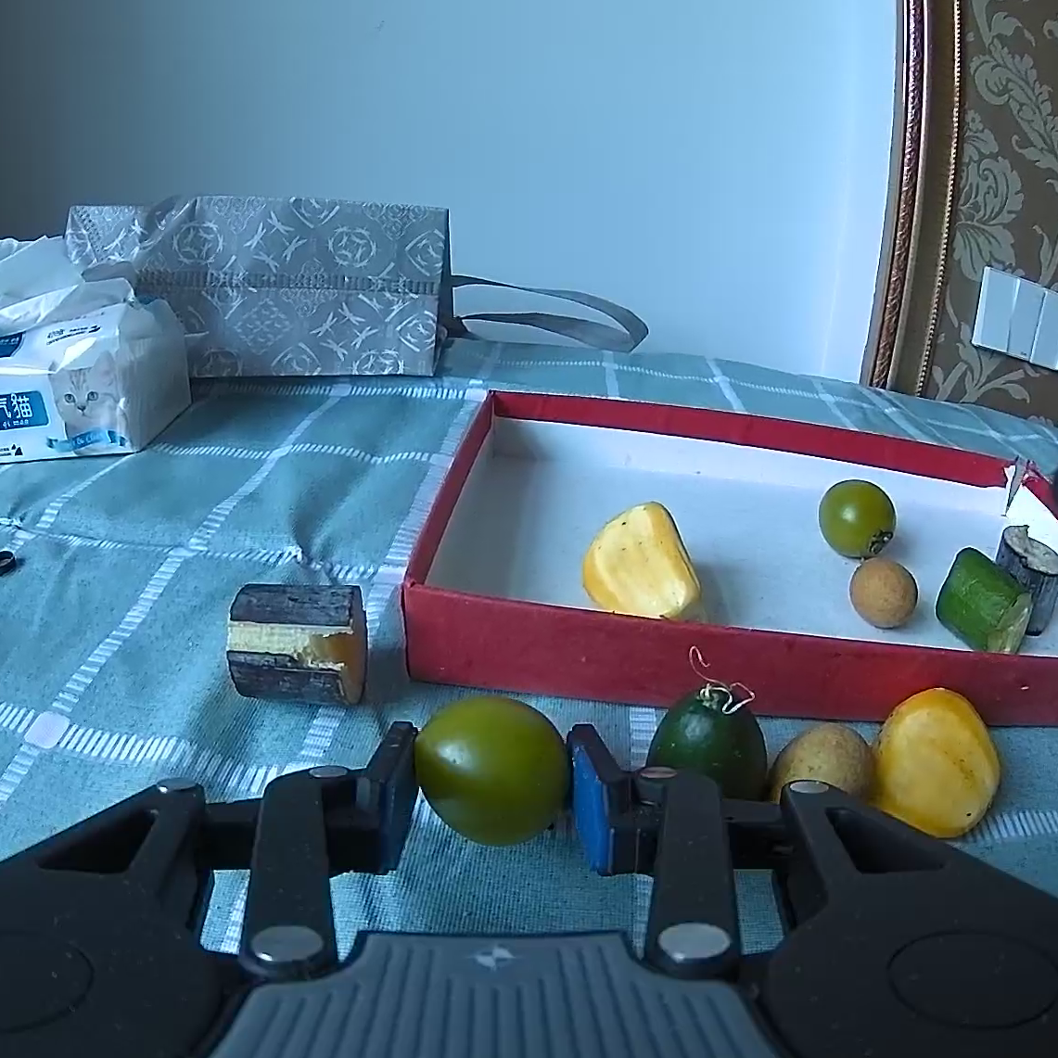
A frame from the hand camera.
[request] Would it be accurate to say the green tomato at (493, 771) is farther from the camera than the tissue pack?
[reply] No.
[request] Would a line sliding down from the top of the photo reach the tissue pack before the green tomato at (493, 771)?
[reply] Yes.
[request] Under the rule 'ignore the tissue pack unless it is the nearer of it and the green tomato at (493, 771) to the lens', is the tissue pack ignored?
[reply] Yes.
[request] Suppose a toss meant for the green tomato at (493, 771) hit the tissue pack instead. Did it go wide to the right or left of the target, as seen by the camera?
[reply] Left.
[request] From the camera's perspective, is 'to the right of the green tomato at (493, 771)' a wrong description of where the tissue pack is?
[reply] Yes.
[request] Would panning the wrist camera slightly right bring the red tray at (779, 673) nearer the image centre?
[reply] Yes.
